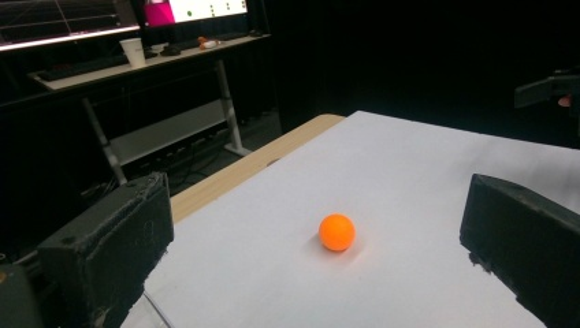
The surface at (313, 256) has a depth from the camera of 33.7 centimetres.
When the surface at (307, 248) and the surface at (81, 77) are compared by distance to the camera, the closer is the surface at (307, 248).
The surface at (367, 272) lies at roughly 31.0 centimetres from the camera.
Along the camera's viewing axis, the surface at (181, 111) is 187.6 centimetres out.
When the surface at (398, 263) and the surface at (309, 100) are compared by camera distance, the farther is the surface at (309, 100).
The vector from the surface at (81, 77) to the surface at (309, 100) has a length of 94.2 centimetres.
